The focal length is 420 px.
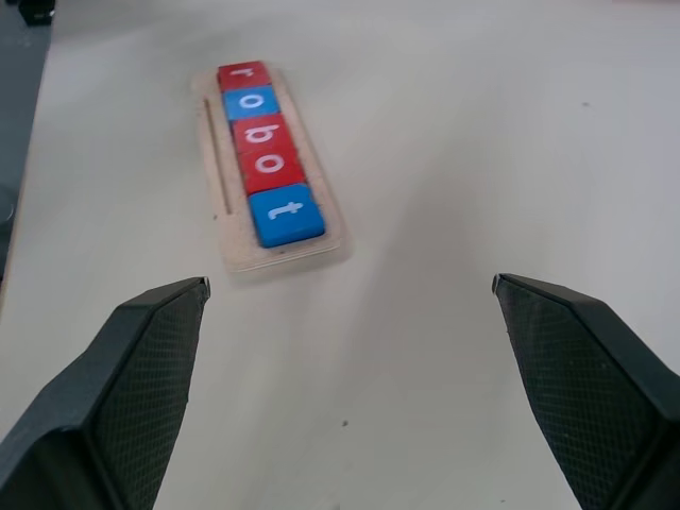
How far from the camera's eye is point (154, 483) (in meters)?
0.071

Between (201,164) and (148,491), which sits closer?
(148,491)

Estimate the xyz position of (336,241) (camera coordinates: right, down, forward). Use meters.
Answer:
(0.001, -0.007, 0.216)

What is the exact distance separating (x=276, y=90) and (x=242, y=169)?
0.285 ft

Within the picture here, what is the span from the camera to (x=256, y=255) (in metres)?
0.212

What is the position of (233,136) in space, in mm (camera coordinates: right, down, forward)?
(-63, -74, 261)

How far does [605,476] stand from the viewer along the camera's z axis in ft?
0.212

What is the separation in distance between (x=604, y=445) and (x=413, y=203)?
0.576ft

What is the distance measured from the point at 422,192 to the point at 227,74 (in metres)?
0.167

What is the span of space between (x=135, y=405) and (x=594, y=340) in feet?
0.241

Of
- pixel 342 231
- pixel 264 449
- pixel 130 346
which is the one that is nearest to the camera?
pixel 130 346

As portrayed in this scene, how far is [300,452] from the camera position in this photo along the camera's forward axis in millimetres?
155

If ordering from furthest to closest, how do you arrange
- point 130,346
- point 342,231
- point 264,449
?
1. point 342,231
2. point 264,449
3. point 130,346

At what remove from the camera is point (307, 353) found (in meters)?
0.181

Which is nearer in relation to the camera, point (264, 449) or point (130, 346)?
point (130, 346)

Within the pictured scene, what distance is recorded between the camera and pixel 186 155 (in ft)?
0.854

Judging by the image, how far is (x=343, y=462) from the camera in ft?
0.499

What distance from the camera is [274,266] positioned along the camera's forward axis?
20.9cm

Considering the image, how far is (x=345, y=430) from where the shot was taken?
6.30 inches

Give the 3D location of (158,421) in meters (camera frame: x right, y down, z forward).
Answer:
(-0.030, 0.029, 0.072)

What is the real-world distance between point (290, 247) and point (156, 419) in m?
0.147
